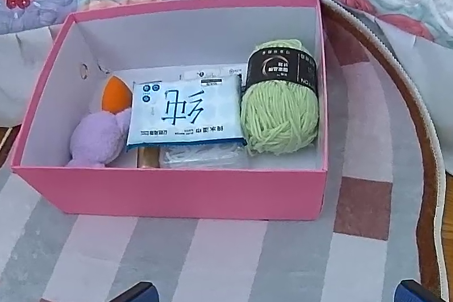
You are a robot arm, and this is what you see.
Give the pixel coordinates of the blue-and-white wipes packet. Answer: x=185, y=113
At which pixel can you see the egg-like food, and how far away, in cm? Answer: No egg-like food in view, so I can't say.
Locate a green yarn ball and estimate the distance from the camera (cm). Answer: x=279, y=107, 38 cm
